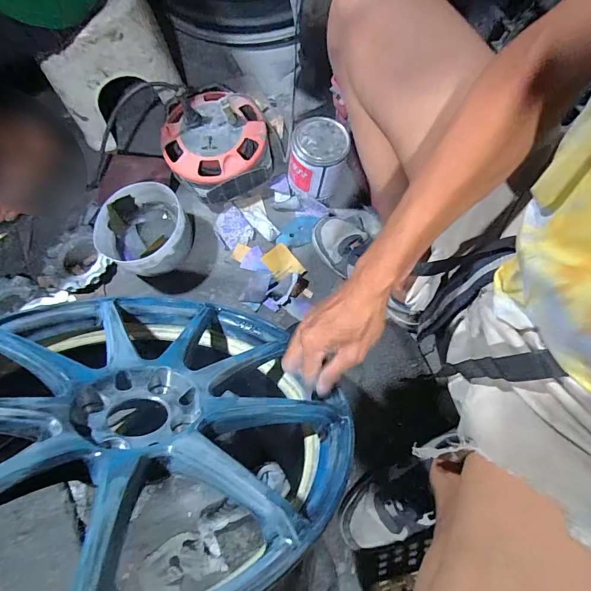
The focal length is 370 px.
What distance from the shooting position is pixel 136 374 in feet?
1.418

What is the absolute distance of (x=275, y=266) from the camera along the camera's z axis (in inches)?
27.52

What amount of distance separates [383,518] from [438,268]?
0.380 meters

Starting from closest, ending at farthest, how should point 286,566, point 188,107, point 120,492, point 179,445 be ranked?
point 286,566 → point 120,492 → point 179,445 → point 188,107

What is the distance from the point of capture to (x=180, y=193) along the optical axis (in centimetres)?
75.0

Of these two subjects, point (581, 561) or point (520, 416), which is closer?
point (581, 561)

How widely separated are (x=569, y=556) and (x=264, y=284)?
541 millimetres

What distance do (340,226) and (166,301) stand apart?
0.340m

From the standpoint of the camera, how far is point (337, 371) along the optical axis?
397 millimetres

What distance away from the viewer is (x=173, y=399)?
417mm

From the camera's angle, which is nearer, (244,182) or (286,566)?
(286,566)

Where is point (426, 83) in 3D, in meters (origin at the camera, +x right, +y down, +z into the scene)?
(0.134, -0.215, 0.378)

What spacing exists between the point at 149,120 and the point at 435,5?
62.4 cm

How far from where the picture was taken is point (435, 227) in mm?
345

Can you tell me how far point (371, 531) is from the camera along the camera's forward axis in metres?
0.554

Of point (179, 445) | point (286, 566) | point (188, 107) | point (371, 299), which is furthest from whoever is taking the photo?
point (188, 107)

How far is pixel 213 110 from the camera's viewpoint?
704 mm

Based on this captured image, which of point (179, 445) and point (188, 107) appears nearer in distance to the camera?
point (179, 445)

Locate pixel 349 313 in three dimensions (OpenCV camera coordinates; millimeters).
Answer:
(55, 18, 375)

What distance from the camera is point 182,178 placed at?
70.3cm

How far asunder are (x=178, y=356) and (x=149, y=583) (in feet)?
1.297

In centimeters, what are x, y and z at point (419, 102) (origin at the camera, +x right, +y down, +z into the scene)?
(13.0, -20.2, 38.9)

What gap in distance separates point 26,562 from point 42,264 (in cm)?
49.6
